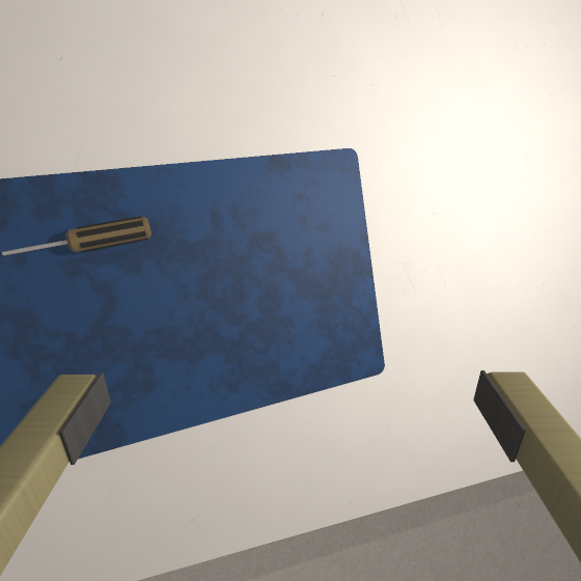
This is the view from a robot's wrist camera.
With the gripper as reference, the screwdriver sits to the left.
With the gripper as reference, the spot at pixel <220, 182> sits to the left.
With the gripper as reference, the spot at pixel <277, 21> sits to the left.
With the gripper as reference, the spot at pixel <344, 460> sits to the right.
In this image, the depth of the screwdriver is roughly 36.9 cm.
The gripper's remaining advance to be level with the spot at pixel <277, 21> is 42.0 cm.
